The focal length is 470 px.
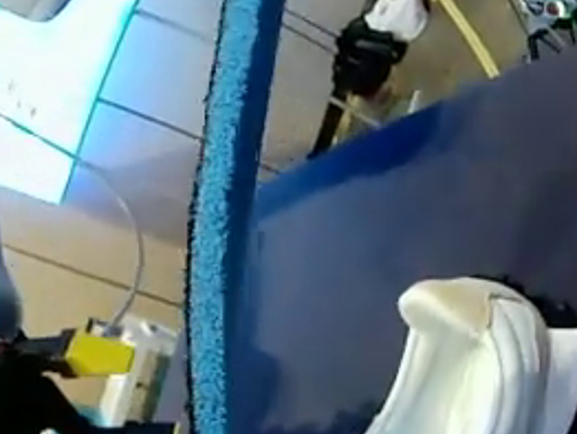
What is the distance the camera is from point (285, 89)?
244.1cm

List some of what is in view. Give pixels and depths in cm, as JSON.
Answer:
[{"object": "insole", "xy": [227, 179], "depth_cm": 6.7}]

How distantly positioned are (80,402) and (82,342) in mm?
2238

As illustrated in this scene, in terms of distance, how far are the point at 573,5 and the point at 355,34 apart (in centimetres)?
160.9

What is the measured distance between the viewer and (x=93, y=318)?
191.2 cm

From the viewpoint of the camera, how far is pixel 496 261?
0.340 m

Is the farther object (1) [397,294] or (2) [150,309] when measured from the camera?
(2) [150,309]

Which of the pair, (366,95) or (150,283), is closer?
(150,283)

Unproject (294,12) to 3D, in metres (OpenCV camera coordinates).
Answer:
(0.061, -1.143, 2.426)

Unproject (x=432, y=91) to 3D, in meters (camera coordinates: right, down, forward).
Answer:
(0.629, -0.548, 1.902)

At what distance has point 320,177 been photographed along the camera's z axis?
68.7 cm

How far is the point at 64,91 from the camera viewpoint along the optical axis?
1536mm

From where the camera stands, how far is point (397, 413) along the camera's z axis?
0.835 feet

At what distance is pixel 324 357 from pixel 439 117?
0.288 meters

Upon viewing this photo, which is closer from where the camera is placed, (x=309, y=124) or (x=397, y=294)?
(x=397, y=294)

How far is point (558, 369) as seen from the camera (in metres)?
0.226

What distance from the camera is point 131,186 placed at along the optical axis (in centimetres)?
213.7

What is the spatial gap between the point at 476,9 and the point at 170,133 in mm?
1544
